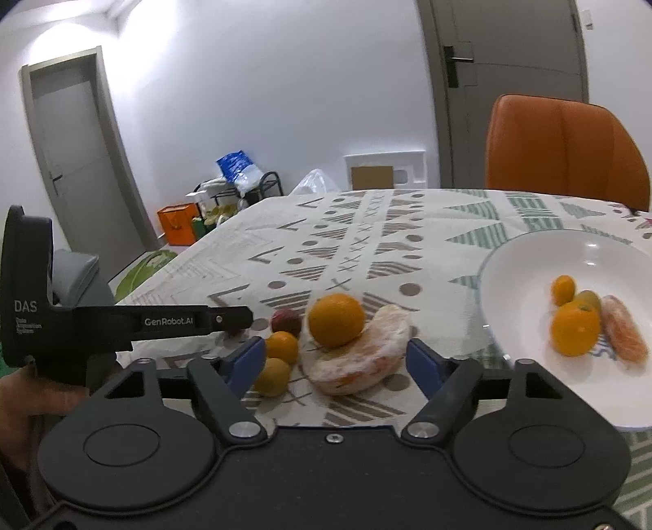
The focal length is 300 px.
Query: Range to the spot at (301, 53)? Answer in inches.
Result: 54.9 in
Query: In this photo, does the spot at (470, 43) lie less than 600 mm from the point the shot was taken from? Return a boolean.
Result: false
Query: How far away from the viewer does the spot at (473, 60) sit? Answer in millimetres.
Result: 1128 mm
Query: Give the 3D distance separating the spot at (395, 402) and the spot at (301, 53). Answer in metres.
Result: 1.798 m
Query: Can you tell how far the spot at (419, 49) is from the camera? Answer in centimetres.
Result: 119.8 cm
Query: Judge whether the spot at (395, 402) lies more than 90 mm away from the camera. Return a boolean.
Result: true
